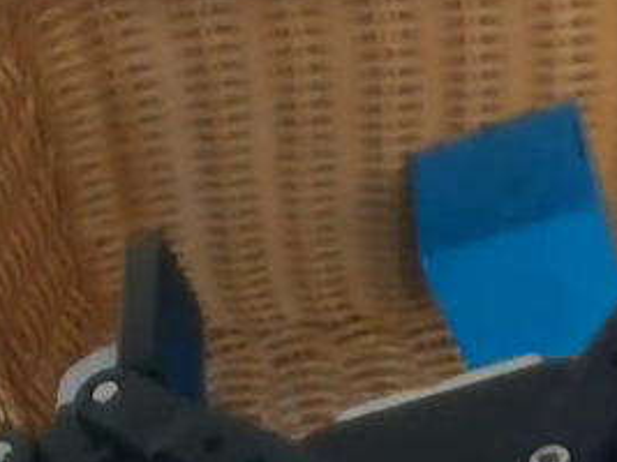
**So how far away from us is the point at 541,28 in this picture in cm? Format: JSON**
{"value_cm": 40.8}

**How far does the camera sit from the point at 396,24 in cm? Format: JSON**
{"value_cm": 40.4}

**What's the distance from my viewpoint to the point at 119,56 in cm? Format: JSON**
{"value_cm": 40.5}

